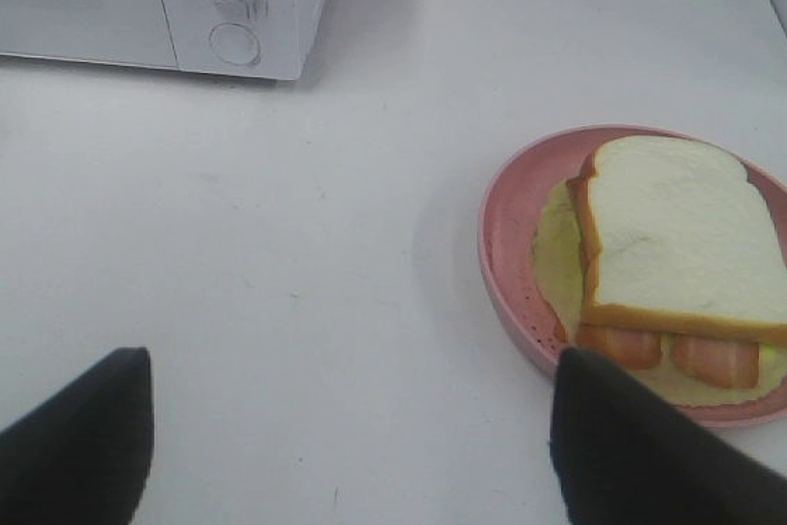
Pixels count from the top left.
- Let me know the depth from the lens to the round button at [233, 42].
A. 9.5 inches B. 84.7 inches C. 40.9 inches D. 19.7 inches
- D. 19.7 inches
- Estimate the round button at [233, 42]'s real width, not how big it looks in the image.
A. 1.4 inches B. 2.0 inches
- A. 1.4 inches
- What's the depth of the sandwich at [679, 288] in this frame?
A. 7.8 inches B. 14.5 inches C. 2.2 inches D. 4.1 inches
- B. 14.5 inches
